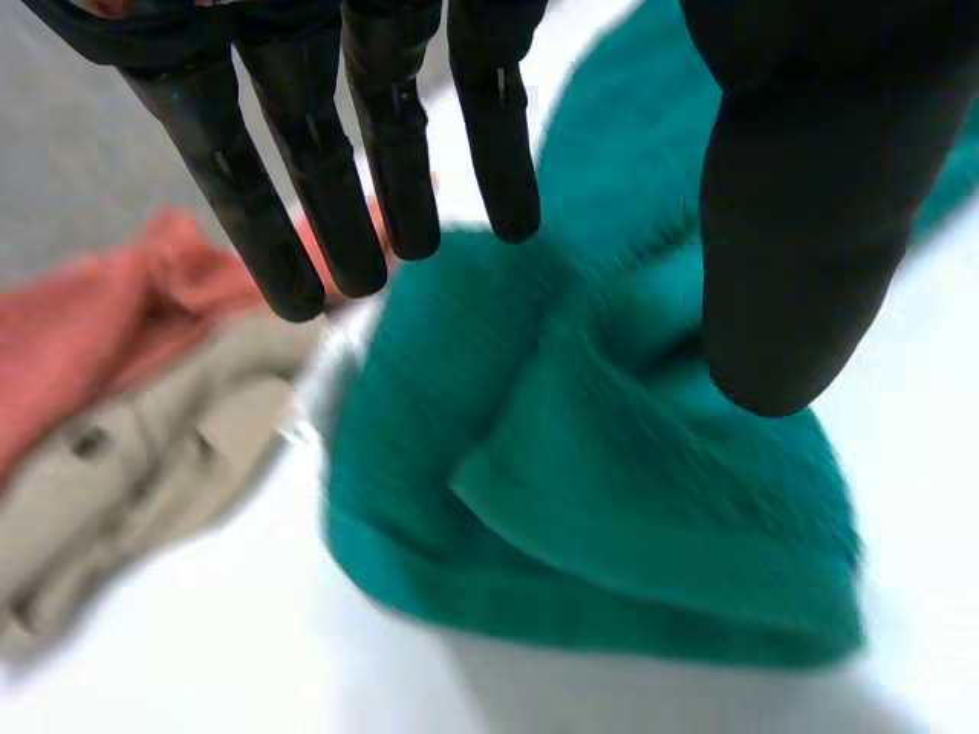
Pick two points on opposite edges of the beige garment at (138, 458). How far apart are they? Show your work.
Actual size ~ 7.2 cm
Edges: (99, 406), (192, 531)
Size in pixels = sqrt((192 - 99)**2 + (531 - 406)**2) = 156 px
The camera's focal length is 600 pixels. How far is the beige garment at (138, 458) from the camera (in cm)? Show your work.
Depth = focal length * actual size / size in pixels = 600 * 7.2 / 156 = 27.7 cm
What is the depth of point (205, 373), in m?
0.292
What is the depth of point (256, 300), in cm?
33.9
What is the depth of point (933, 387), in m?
0.164
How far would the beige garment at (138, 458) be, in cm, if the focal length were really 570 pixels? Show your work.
Depth = focal length * actual size / size in pixels = 570 * 7.2 / 156 = 26.3 cm
